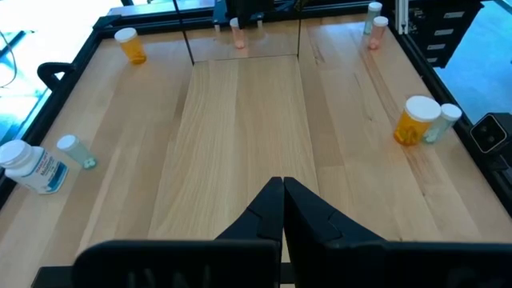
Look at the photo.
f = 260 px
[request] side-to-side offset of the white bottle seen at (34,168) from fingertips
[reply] About 32.8 cm to the left.
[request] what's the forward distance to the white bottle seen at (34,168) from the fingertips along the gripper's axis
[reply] Roughly 23.3 cm ahead of the tips.
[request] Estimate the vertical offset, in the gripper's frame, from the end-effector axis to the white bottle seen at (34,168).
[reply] Go 9.7 cm down.
